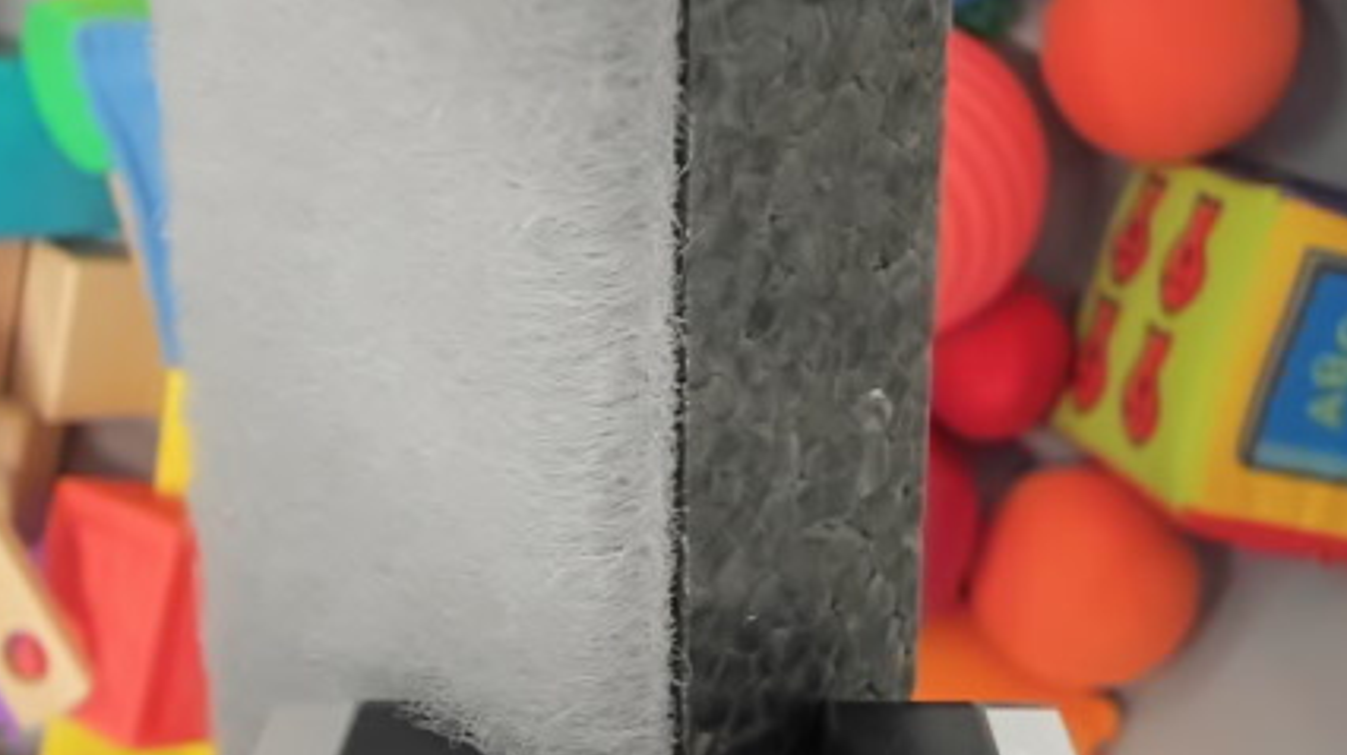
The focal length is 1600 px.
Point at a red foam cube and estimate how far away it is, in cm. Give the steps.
Location: (121, 538)
Edges: (115, 481), (135, 746)
Apparent span = sqrt((135 - 115)**2 + (746 - 481)**2) = 266 px
Actual span ~ 6.5 cm
Distance = focal length * actual span / apparent span = 1600 * 6.5 / 266 = 39.1 cm
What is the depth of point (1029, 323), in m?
0.410
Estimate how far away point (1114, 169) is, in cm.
42.3
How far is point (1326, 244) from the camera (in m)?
0.359
